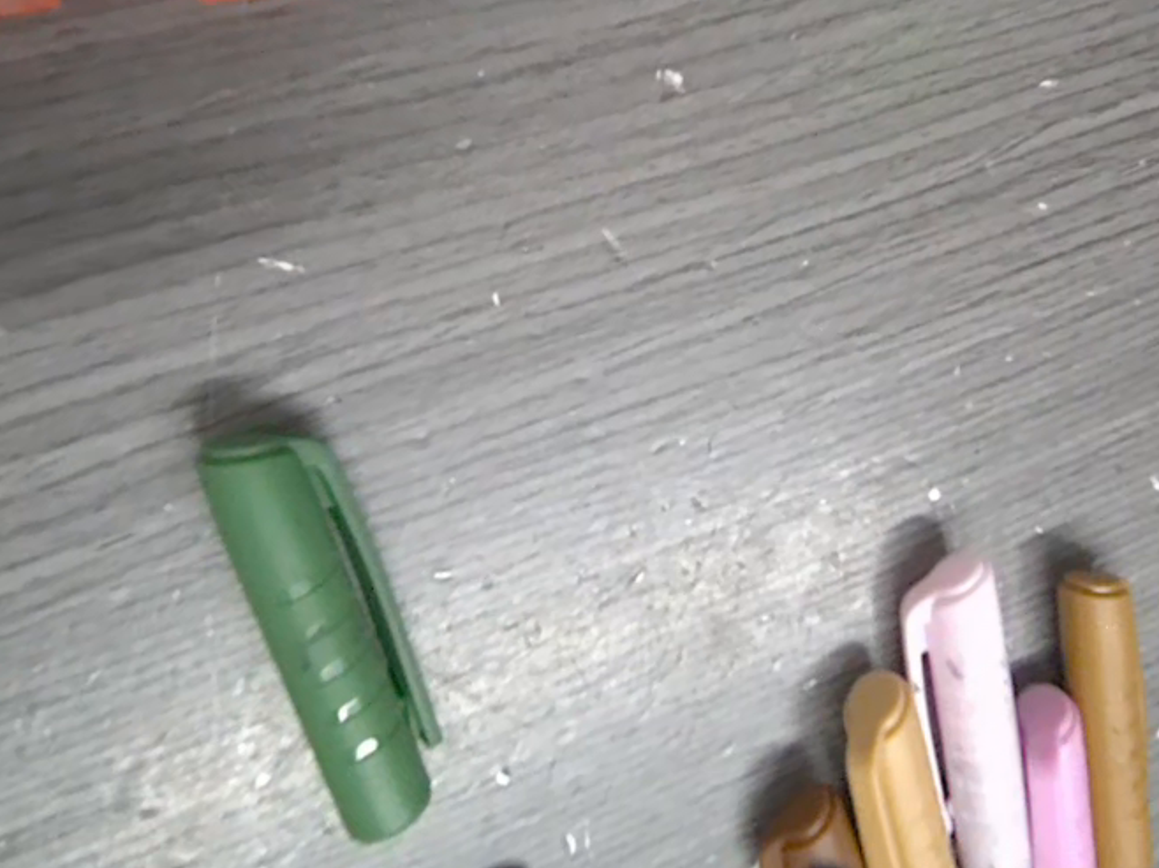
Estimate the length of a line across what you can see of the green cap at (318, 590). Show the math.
Physical span ≈ 5.7 cm
Opposite edges: (254, 436), (414, 819)
Apparent span = √((414 - 254)² + (819 - 436)²) = 415 px
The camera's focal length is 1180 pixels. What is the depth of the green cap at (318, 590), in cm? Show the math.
Depth = focal length × physical span / apparent span = 1180 × 5.7 / 415 = 16.2 cm
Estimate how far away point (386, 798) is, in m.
0.17
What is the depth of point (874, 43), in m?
0.19
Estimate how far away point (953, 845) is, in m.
0.21
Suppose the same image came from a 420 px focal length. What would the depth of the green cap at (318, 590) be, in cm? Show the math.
Depth = focal length × physical span / apparent span = 420 × 5.7 / 415 = 5.8 cm
